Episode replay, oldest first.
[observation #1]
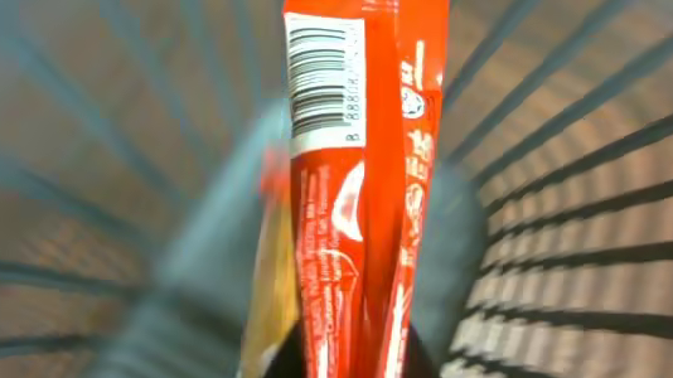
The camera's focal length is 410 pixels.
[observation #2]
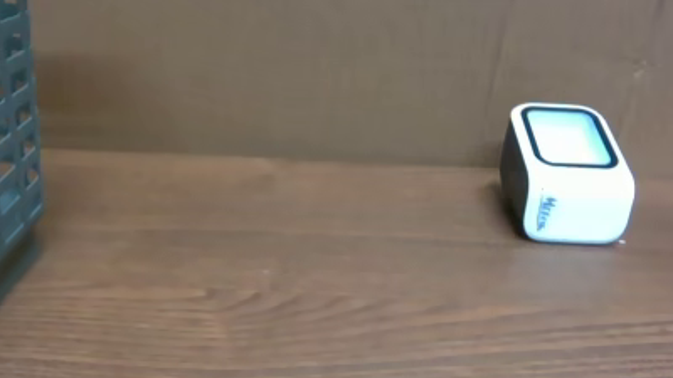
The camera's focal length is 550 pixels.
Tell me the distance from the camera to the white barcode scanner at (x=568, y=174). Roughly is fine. ~47 centimeters.
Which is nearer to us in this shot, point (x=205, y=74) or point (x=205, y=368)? Point (x=205, y=368).
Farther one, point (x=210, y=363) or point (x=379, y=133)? Point (x=379, y=133).
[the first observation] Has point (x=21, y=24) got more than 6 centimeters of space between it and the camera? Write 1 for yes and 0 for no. 1
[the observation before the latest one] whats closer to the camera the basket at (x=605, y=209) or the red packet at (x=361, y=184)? The red packet.
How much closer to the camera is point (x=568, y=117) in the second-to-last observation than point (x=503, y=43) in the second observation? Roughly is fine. 34 centimeters.
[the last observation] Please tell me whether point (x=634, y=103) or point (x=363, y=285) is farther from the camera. Point (x=634, y=103).
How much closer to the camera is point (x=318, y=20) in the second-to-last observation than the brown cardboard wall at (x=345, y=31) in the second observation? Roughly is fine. 50 centimeters.
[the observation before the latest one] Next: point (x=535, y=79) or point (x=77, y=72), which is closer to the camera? Point (x=77, y=72).
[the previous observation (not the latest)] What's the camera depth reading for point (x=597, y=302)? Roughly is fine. ~21 centimeters.
